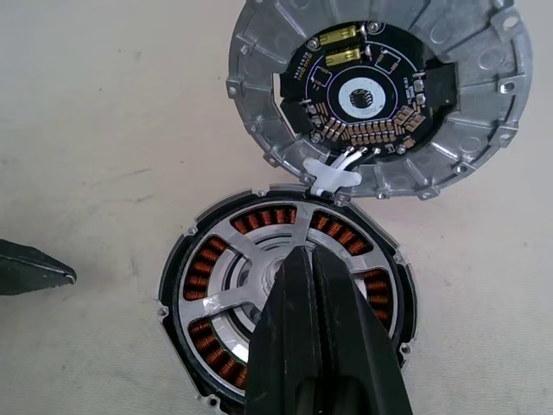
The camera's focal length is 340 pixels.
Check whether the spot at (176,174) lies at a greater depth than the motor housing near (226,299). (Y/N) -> Y
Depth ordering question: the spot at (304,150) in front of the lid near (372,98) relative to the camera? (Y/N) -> N
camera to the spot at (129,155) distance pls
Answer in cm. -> That's 20.3 cm.
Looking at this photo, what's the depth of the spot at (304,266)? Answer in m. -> It's roughly 0.085 m from the lens.
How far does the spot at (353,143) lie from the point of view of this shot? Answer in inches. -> Maybe 4.9 in.
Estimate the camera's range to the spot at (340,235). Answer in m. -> It's roughly 0.135 m from the lens.
